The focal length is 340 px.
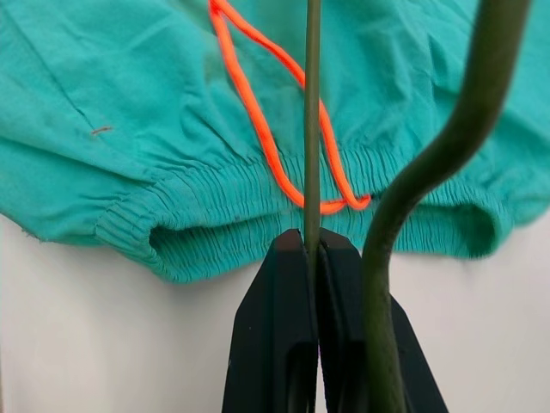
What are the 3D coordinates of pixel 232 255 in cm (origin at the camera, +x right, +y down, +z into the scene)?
(-1.5, 1.8, 12.8)

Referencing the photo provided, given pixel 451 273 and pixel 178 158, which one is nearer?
pixel 178 158

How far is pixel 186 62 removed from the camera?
13.2 centimetres

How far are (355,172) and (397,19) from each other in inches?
2.85

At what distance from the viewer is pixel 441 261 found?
185mm

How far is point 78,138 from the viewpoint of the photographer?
0.115m

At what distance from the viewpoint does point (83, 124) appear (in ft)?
0.398

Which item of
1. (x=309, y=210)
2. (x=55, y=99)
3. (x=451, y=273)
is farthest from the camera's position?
(x=451, y=273)

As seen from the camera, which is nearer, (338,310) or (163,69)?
(338,310)

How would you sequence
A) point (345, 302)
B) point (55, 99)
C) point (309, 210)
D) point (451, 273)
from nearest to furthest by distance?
1. point (345, 302)
2. point (309, 210)
3. point (55, 99)
4. point (451, 273)

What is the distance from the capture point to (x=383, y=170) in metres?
0.143

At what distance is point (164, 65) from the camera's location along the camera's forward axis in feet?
0.434

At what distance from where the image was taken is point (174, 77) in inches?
5.21

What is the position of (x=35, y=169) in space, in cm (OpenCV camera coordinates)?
(-7.8, -1.3, 11.1)

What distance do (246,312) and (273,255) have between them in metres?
0.014

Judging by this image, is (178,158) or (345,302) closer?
(345,302)

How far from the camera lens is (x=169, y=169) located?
0.118 m

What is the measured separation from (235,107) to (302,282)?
8.9 cm

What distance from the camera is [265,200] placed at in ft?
0.418

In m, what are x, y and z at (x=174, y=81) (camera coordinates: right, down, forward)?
(-0.038, -0.049, 0.132)

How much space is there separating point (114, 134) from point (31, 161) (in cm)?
2.8

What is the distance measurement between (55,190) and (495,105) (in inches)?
4.69

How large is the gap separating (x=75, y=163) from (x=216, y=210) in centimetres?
4.9
